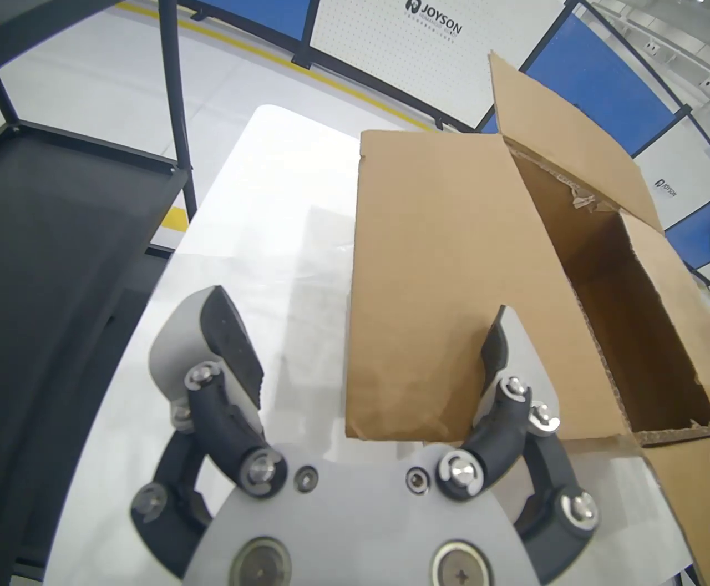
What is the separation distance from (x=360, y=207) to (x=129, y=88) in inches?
67.47

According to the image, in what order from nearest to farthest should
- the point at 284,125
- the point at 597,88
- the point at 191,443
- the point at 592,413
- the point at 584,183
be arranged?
the point at 191,443 < the point at 592,413 < the point at 584,183 < the point at 284,125 < the point at 597,88

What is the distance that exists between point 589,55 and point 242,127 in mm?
2397

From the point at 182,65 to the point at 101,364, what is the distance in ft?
5.379

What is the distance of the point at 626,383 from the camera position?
0.309 meters

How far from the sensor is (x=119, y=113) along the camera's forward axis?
1.045m

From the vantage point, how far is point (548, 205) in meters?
0.272

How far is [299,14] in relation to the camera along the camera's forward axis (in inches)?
64.00

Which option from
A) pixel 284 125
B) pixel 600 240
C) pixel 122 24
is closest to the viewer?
pixel 600 240

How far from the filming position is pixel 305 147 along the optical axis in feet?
1.223

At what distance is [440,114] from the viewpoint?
2.129 m

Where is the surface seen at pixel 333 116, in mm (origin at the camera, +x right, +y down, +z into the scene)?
(-187, -1128, 1662)

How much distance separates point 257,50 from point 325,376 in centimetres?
238.9

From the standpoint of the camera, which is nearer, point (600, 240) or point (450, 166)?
point (450, 166)

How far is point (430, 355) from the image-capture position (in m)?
0.116

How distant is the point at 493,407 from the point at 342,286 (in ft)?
0.729

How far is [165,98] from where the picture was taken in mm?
1193

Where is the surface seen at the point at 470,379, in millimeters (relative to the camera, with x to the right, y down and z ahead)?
(46, 37, 112)

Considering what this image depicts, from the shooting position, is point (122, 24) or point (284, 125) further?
point (122, 24)

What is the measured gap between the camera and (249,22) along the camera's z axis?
166.0cm

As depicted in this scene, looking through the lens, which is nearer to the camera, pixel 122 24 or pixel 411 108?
pixel 122 24

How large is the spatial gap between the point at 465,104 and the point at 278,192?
2.409 metres

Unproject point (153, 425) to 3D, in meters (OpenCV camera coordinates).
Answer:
(-0.137, 0.087, 0.166)
